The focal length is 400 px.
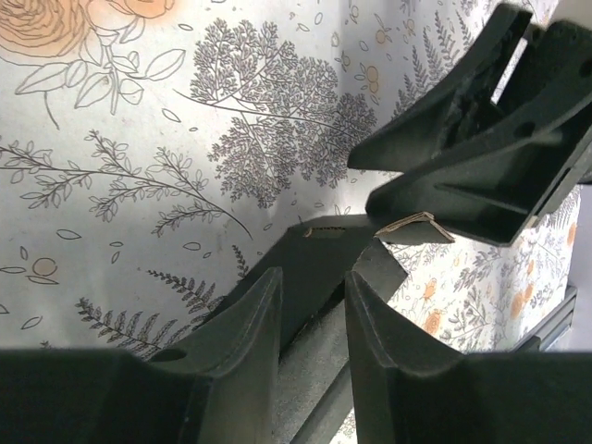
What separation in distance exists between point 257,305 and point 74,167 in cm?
9.6

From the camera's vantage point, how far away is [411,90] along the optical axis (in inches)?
10.84

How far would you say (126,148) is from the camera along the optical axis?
0.163 meters

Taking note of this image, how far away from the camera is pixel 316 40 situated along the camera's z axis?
0.702 ft

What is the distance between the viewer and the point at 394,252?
0.295m

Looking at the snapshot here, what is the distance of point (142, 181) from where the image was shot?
16.9 centimetres

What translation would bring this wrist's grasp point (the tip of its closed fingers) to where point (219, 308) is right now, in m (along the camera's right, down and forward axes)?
(-0.045, 0.023, 0.051)

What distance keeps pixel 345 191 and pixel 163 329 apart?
0.132 metres

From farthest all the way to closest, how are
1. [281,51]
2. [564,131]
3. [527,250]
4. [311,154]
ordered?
[527,250] → [311,154] → [281,51] → [564,131]

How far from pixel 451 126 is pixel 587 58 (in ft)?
0.250

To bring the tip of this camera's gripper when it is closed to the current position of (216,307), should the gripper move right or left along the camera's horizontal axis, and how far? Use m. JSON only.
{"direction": "left", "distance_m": 0.047}

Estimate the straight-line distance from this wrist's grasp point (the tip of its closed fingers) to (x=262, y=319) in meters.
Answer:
0.054

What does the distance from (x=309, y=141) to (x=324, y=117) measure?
17 millimetres

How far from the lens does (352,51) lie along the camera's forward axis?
23.3 cm

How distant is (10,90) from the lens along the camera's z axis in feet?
0.448

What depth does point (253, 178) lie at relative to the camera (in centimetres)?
20.4

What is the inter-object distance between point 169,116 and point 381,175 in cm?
15.0

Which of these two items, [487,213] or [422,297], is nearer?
[487,213]

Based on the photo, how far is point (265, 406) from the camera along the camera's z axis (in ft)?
0.343

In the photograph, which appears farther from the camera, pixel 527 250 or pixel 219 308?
pixel 527 250

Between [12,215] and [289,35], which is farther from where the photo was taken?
[289,35]

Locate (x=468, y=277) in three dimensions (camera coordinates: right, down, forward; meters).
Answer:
(0.174, 0.055, 0.389)

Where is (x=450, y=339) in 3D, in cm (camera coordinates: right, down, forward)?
(15.7, 11.9, 39.0)

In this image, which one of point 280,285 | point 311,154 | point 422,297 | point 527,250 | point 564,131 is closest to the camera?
point 280,285

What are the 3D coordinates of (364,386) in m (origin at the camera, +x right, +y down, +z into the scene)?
(0.016, 0.038, 0.091)

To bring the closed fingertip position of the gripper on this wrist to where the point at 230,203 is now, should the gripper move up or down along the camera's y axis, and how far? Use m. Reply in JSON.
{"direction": "up", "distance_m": 0.029}

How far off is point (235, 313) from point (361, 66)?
0.191 meters
